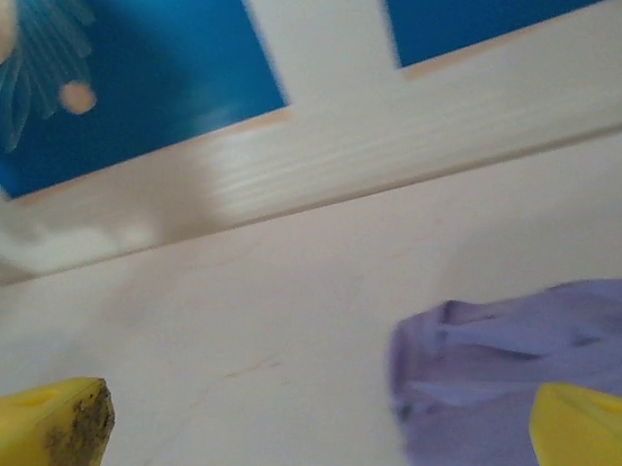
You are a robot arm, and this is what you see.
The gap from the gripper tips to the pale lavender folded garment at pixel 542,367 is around 23 centimetres.
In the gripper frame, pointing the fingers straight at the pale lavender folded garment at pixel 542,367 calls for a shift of 14 centimetres right and 12 centimetres down.
